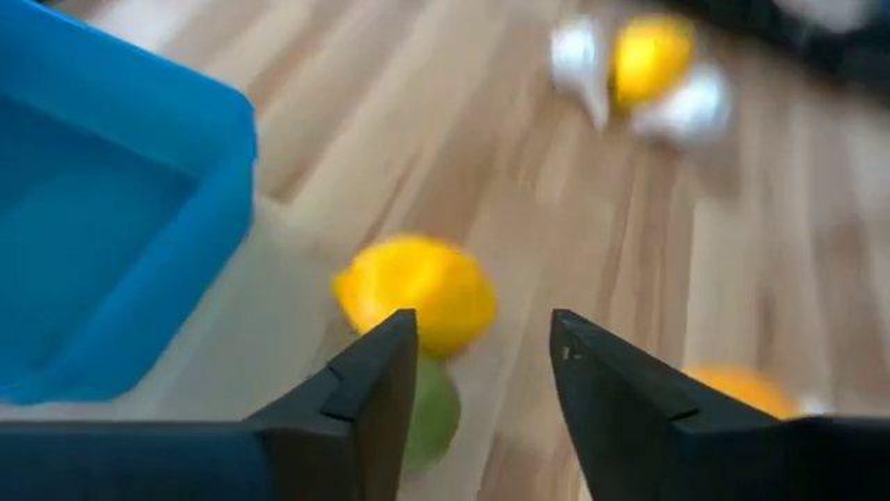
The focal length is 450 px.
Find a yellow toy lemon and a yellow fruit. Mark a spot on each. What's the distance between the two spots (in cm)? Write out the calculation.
Yellow toy lemon: pixel (412, 272), depth ≈ 17.2 cm
Yellow fruit: pixel (657, 41), depth ≈ 28.8 cm
Difference across the image ≈ 20.7 cm
Depth difference = 28.8 - 17.2 = 11.6 cm
Straight-line distance = √(difference across the image² + depth difference²) = √(20.7² + 11.6²) = 23.7 cm
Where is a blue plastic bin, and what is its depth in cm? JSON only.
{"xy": [128, 134], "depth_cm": 21.7}
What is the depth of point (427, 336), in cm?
16.7
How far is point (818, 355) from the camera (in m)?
0.250
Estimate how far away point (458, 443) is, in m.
0.194
